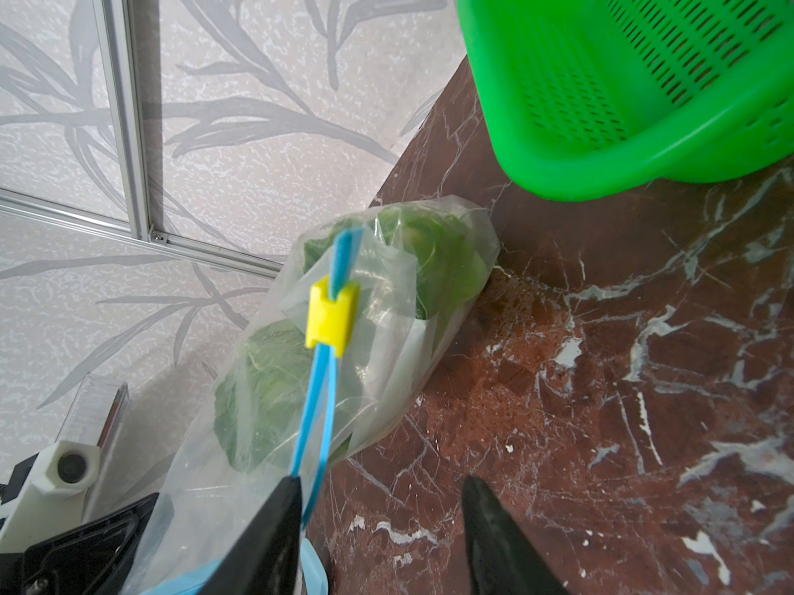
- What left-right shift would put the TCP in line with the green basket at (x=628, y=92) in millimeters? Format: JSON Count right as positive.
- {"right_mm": 153}
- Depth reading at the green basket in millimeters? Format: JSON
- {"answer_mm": 207}
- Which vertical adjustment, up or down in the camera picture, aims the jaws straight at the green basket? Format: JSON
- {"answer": "up"}
